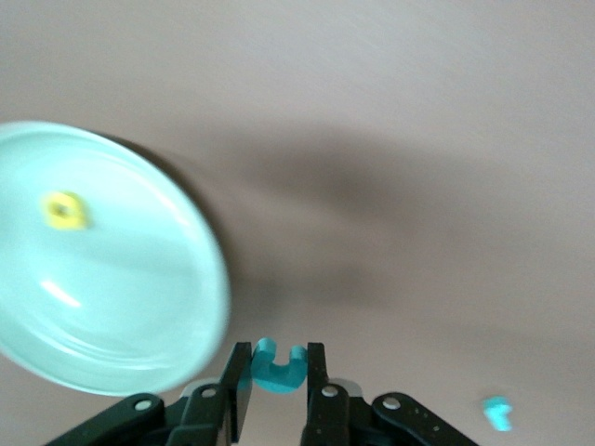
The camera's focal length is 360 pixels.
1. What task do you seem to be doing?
Putting small plastic pieces on a plate
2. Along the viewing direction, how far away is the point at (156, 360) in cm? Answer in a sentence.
The point at (156, 360) is at a depth of 27.0 centimeters.
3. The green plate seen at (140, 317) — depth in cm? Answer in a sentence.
The distance from the camera to the green plate seen at (140, 317) is 26.9 centimeters.
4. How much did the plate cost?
I can't tell the plate's price from a photo.
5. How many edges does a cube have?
Twelve edges
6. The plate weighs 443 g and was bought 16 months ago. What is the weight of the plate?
The plate weighs 443 g.
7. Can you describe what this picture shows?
A black gripper holds a small blue piece over a pale surface, with a light aqua plate holding a yellow piece on the left and another small blue piece at the lower right.
